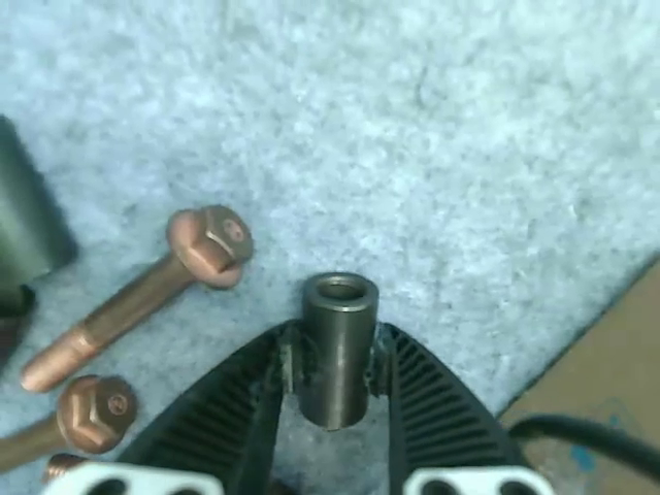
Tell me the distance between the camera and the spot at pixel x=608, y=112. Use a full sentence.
The distance from the camera to the spot at pixel x=608, y=112 comes out to 0.101 m.
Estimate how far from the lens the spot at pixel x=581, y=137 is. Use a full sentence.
Seen from the camera, the spot at pixel x=581, y=137 lies at a depth of 0.103 m.
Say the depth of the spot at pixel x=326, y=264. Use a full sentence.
The spot at pixel x=326, y=264 sits 0.114 m from the camera.
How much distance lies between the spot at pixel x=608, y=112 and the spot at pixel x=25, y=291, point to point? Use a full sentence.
The estimated distance from the spot at pixel x=25, y=291 to the spot at pixel x=608, y=112 is 0.143 m.
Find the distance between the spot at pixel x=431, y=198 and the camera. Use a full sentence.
The spot at pixel x=431, y=198 sits 0.108 m from the camera.
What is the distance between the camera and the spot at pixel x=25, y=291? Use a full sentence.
The image puts the spot at pixel x=25, y=291 at a depth of 0.116 m.
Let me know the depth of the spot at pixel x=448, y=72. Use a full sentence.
The depth at the spot at pixel x=448, y=72 is 0.098 m.
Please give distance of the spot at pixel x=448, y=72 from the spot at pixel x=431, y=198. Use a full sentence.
The spot at pixel x=431, y=198 lies at a distance from the spot at pixel x=448, y=72 of about 0.027 m.
